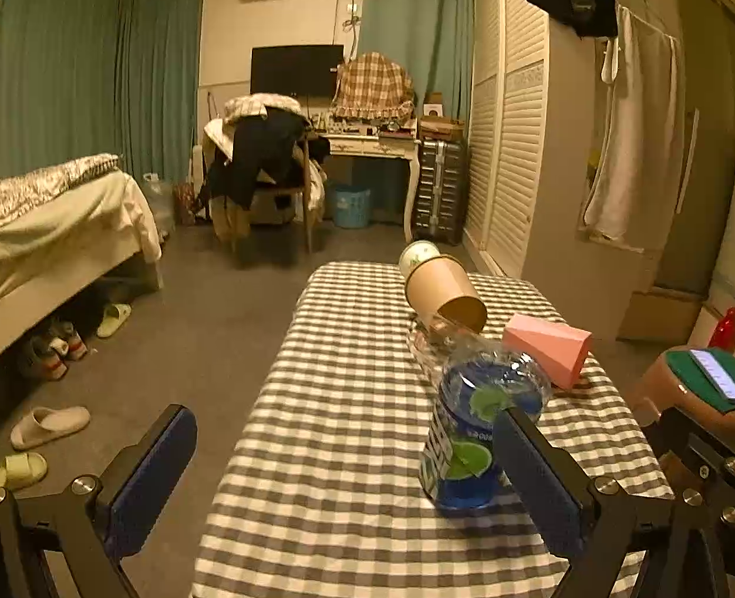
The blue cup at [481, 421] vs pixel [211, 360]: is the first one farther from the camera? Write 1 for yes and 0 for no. 0
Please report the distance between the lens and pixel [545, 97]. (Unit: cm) About 107.5 centimetres.
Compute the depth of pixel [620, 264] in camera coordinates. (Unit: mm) About 1302 millimetres.
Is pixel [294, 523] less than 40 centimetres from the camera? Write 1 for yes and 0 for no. 1
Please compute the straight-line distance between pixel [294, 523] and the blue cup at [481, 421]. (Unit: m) About 0.142 metres.
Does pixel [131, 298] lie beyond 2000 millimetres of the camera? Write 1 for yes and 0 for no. 0
